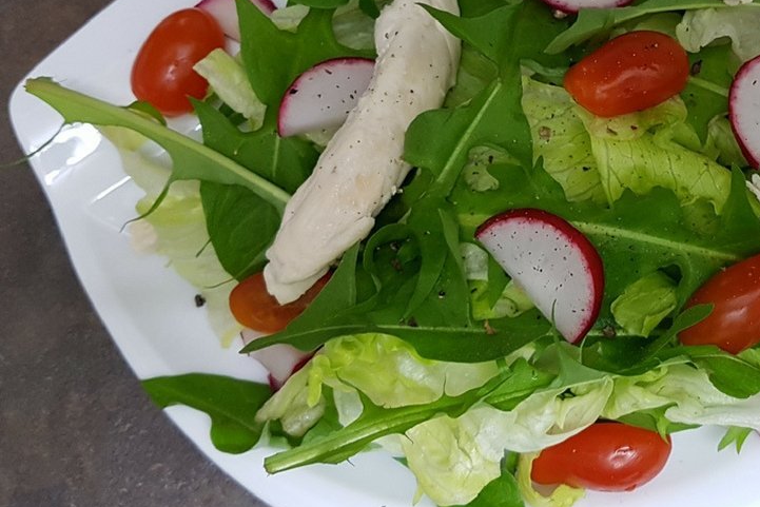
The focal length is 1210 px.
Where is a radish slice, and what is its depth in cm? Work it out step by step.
Position in the image: (548, 266)
Edge pixels: (501, 213), (596, 318)
Apparent span = sqrt((596 - 501)^2 + (318 - 213)^2) = 142 px
True span: about 3.1 cm
Distance = focal length * true span / apparent span = 1210 * 3.1 / 142 = 26.4 cm
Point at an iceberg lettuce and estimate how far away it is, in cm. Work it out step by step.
Position in the image: (619, 149)
Edge pixels: (528, 121), (728, 180)
Apparent span = sqrt((728 - 528)^2 + (180 - 121)^2) = 209 px
True span: about 4.8 cm
Distance = focal length * true span / apparent span = 1210 * 4.8 / 209 = 27.8 cm
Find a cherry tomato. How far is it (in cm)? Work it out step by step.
Position in the image: (603, 459)
Edge pixels: (531, 469), (669, 449)
Apparent span = sqrt((669 - 531)^2 + (469 - 449)^2) = 139 px
True span: about 3.3 cm
Distance = focal length * true span / apparent span = 1210 * 3.3 / 139 = 28.7 cm
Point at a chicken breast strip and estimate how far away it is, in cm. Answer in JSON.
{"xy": [371, 125], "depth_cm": 27.7}
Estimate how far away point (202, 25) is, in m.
0.303
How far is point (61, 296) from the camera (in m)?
0.348
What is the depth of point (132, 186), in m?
0.302
